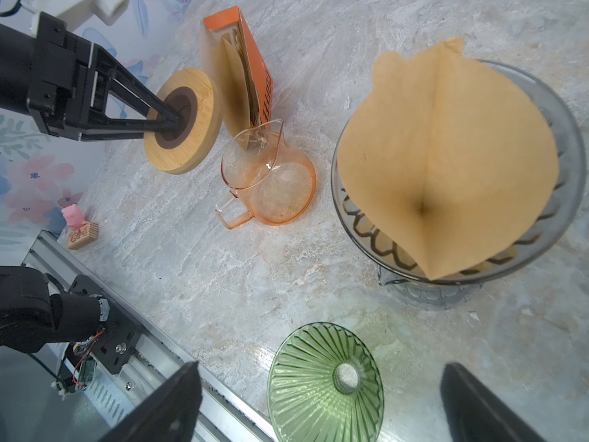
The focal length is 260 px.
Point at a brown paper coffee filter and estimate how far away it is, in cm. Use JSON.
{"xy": [448, 153], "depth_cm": 15.6}
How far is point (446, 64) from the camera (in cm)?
13.1
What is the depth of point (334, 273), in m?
0.312
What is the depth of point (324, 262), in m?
0.320
